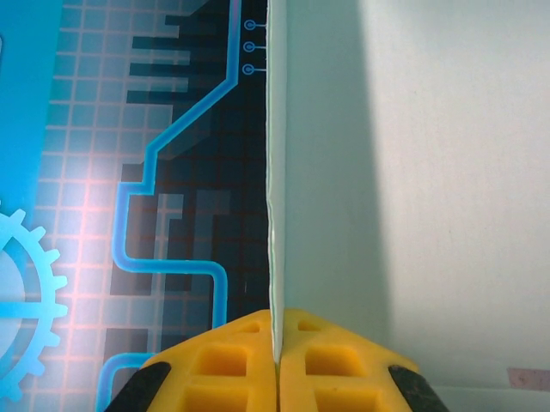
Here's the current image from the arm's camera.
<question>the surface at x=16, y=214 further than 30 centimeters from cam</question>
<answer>yes</answer>
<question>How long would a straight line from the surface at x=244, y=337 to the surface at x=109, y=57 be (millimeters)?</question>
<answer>It comes to 530 millimeters.</answer>
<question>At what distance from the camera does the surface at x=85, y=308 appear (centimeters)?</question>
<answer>42.4 centimeters or so.</answer>
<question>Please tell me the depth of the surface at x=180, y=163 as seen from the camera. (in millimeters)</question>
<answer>It's roughly 460 millimeters from the lens.</answer>
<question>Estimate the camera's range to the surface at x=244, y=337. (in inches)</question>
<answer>The surface at x=244, y=337 sits about 2.9 inches away.</answer>
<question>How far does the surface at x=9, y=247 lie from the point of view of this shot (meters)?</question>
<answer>I'd estimate 0.432 meters.</answer>
